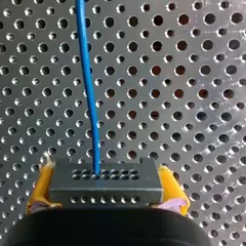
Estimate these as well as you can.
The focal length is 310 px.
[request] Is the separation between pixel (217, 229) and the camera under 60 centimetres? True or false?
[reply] True
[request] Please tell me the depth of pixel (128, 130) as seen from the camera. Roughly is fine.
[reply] About 29 centimetres
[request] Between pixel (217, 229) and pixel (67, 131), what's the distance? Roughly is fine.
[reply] About 18 centimetres
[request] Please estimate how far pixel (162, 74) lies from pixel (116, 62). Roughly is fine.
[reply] About 4 centimetres
